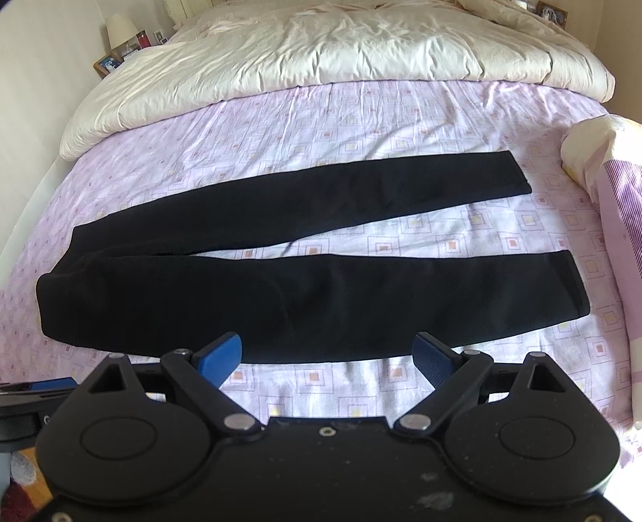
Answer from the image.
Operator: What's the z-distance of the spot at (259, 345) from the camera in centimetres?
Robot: 32.1 cm.
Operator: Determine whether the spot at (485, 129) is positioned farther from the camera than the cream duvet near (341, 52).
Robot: No.
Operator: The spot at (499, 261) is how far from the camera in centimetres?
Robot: 31.3 cm.
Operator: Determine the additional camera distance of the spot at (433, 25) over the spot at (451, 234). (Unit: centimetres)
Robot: 19.4 cm.
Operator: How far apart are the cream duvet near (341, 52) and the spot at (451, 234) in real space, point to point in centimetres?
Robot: 45.8 cm.
